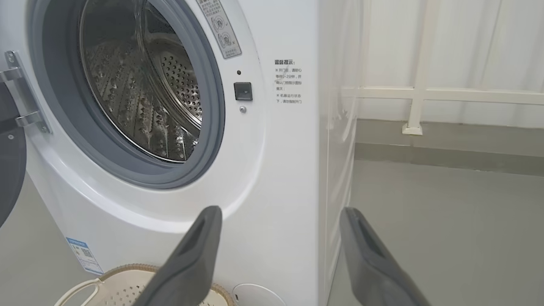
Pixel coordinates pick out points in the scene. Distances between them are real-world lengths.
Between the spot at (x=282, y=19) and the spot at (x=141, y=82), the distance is 600 mm.
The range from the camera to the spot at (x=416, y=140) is 1124 mm.
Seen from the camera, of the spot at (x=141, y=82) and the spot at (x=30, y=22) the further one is the spot at (x=141, y=82).
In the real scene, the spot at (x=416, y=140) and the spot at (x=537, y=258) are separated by 559 mm, point to point.
